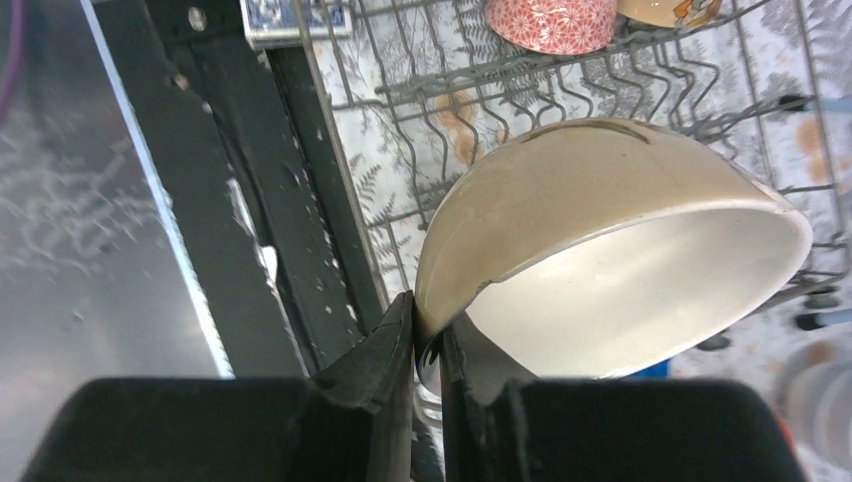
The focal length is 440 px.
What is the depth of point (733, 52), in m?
0.475
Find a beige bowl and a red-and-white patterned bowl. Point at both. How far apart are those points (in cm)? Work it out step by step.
Beige bowl: pixel (611, 245), depth ≈ 17.7 cm
Red-and-white patterned bowl: pixel (563, 27), depth ≈ 34.3 cm
Offset in the image plane ≈ 17.7 cm
Depth offset = 34.3 − 17.7 = 16.6 cm
Total distance = √(offset in the image plane² + depth offset²) = √(17.7² + 16.6²) = 24.3 cm
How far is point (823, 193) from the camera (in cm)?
50.8
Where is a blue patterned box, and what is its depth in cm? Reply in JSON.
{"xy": [270, 22], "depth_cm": 36.7}
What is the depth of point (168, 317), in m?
0.375
